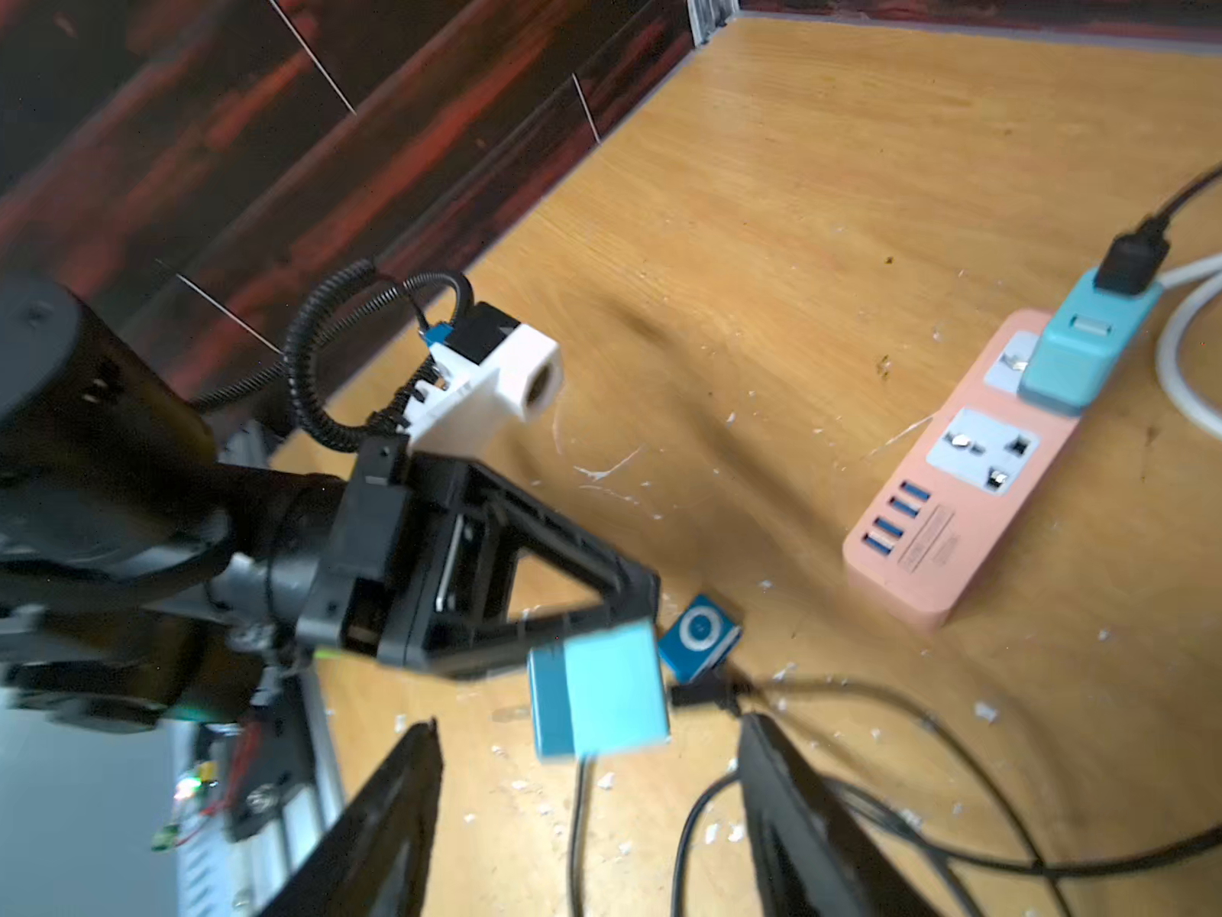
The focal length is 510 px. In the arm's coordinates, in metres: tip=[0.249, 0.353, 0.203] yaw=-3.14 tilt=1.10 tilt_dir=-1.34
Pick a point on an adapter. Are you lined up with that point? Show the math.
Adapter: pixel (601, 688)
Where the gripper would land if lowered straight down: (741, 793)
Offset right in the image ~ -0.016 m
Offset up in the image ~ 0.020 m
Image right, in the arm's axes = (cos(yaw), sin(yaw)) = (cos(-3.14), sin(-3.14)) = (-1.000, -0.002)
Image up, in the arm's axes = (-sin(yaw), cos(yaw)) = (0.002, -1.000)
Move = offset right * image right + offset up * image up = -0.016 * (-1.000, -0.002) + 0.020 * (0.002, -1.000) = (0.016, -0.020) m
Target = tip + move = (0.249, 0.353) + (0.016, -0.020) = (0.265, 0.333) m
Distance to move = sqrt(0.016**2 + (-0.020)**2) = 0.026 m
Lined up (within 0.02 m)? 0.026 >= 0.02, so no
